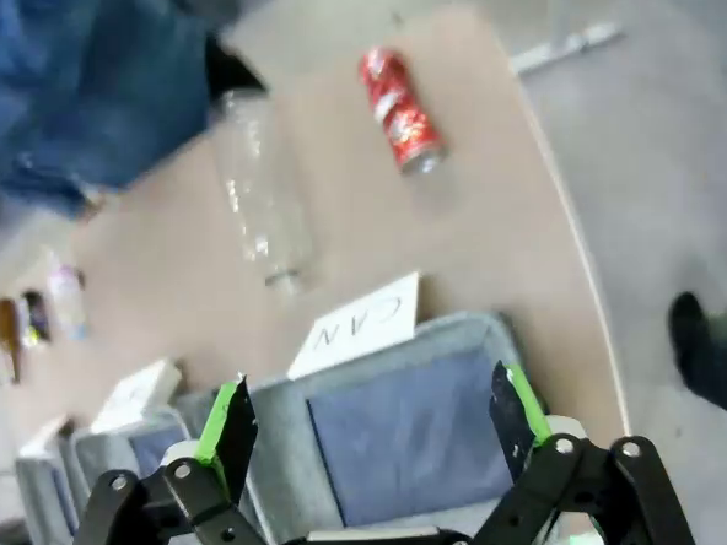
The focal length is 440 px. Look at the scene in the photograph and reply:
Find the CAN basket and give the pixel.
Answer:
[464,328]

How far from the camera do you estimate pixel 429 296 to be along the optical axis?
46.1cm

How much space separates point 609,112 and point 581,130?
0.114 m

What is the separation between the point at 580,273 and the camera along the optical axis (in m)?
0.405

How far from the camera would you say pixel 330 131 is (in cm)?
51.9

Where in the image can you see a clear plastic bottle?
(258, 203)

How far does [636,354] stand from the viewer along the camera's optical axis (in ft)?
3.568

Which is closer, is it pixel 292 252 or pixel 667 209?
pixel 292 252

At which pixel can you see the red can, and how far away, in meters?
[399,111], 0.437 meters

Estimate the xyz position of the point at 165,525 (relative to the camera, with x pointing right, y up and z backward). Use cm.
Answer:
(-4.9, -6.2, -9.0)

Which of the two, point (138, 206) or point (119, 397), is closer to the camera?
point (119, 397)

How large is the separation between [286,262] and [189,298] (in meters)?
0.167

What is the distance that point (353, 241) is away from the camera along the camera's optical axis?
498 mm

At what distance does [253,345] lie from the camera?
539mm

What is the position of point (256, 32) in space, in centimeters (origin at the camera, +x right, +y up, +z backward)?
(-41.8, 95.0, -156.1)

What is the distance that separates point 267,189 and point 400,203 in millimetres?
173

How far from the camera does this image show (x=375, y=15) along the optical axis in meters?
1.378

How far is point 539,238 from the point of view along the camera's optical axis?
1.387ft

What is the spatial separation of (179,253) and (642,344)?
1176mm

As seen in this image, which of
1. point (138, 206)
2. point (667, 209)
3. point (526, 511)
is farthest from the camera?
point (667, 209)
